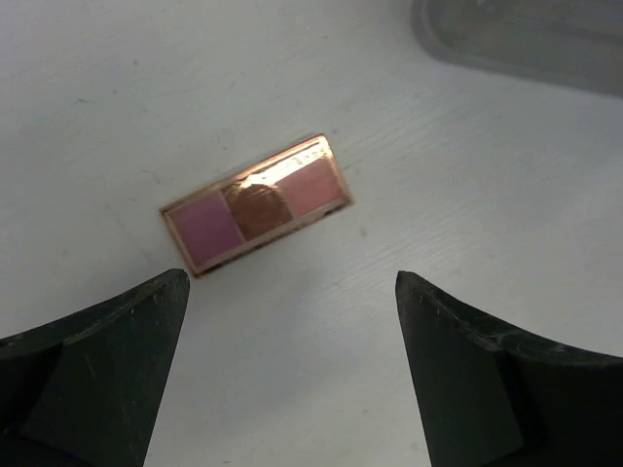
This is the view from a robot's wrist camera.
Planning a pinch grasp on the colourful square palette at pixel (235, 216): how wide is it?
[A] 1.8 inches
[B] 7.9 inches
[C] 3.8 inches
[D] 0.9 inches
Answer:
A
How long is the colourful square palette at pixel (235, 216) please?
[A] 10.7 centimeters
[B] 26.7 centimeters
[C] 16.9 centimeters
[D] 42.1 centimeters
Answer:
A
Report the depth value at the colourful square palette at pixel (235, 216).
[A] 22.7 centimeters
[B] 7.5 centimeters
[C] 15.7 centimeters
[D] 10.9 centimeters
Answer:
A
